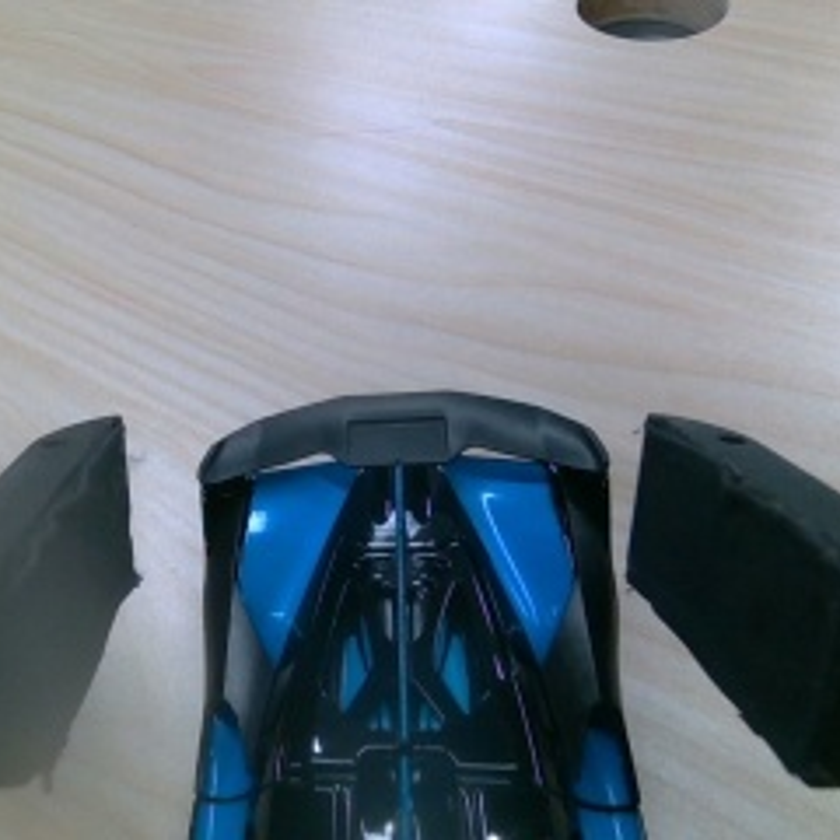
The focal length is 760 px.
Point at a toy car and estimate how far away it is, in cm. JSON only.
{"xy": [414, 719], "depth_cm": 10.4}
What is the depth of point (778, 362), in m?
0.168
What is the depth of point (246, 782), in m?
0.108
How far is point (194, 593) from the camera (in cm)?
15.4
